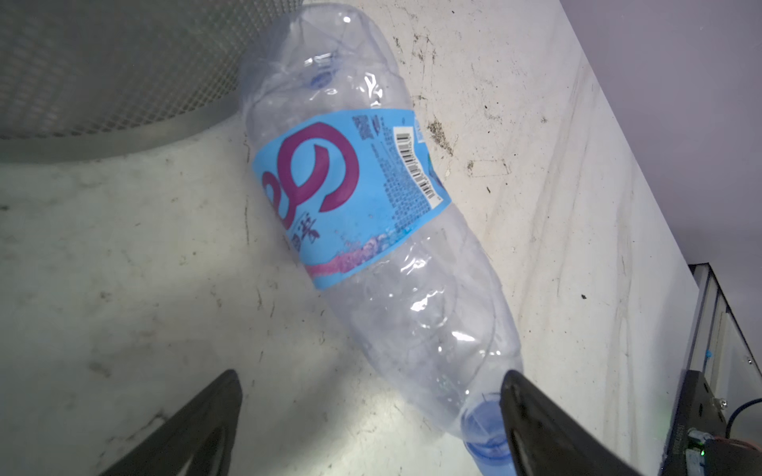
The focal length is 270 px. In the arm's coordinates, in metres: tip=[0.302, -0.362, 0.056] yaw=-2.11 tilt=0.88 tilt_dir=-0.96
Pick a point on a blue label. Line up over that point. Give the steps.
Blue label: pixel (347, 177)
Going straight down, the gripper lands at: (335, 373)
Error right in the picture ~ -0.019 m, after correcting for the viewing angle (in raw pixels, the point is right of the landing spot)
Error up in the picture ~ 0.065 m
Picture right, in the arm's axes = (cos(yaw), sin(yaw)) = (cos(-2.11), sin(-2.11)) = (-0.513, -0.858)
Picture up, in the arm's axes = (-sin(yaw), cos(yaw)) = (0.858, -0.513)
Move = error right * picture right + error up * picture up = -0.019 * (-0.513, -0.858) + 0.065 * (0.858, -0.513) = (0.066, -0.017) m
Goal = tip + move = (0.302, -0.362) + (0.066, -0.017) = (0.368, -0.379) m
Length of the move = sqrt(0.066**2 + (-0.017)**2) = 0.068 m
Lined up already (within 0.02 m)? 0.068 >= 0.02, so no
